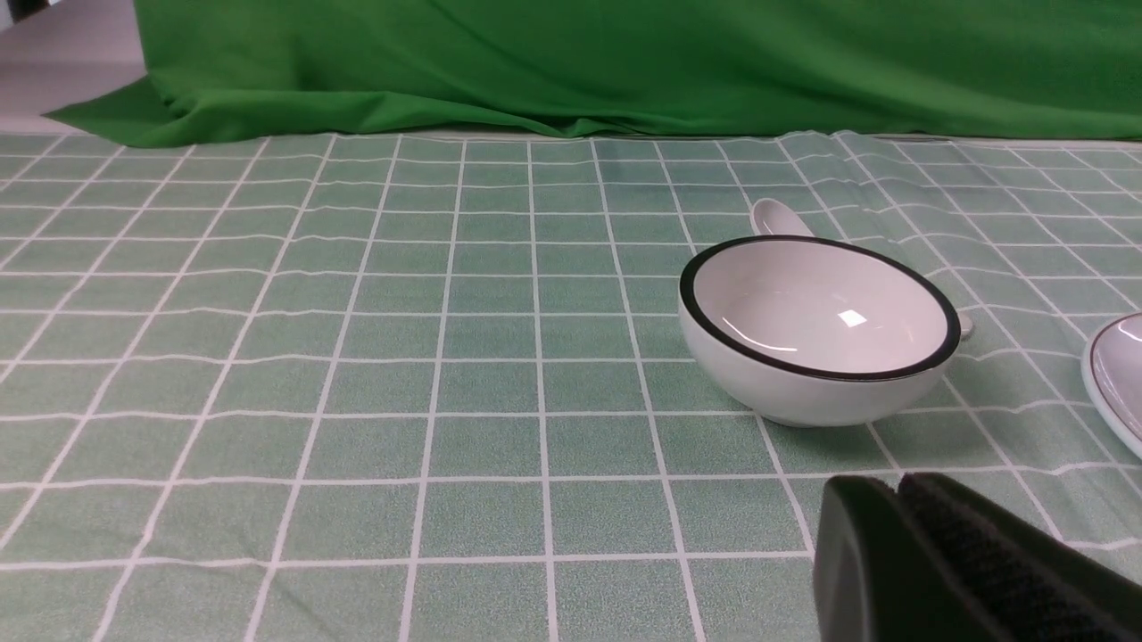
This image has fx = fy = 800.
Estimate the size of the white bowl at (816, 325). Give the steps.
Physical span ≈ 11.2 cm
Opposite edges: (682, 330), (963, 330)
Span in pixels = 963 − 682 = 281 px
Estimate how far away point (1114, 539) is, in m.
0.306
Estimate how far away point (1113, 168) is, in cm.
61.2
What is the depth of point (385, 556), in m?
0.285
